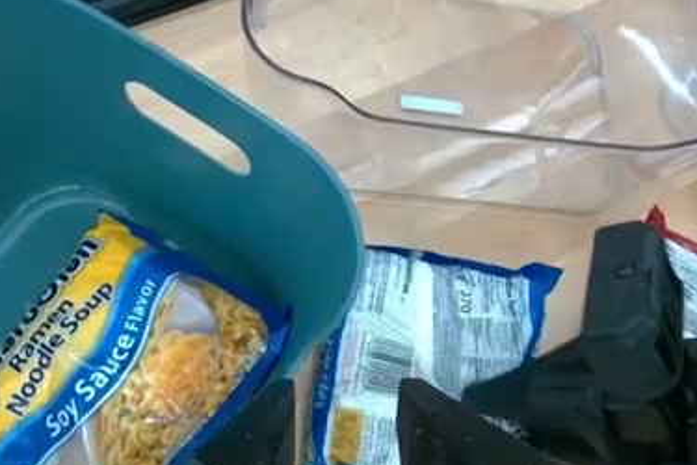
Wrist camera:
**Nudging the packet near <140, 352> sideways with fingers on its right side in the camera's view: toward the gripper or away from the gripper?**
away from the gripper

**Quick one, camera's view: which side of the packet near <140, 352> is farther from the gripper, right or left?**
left

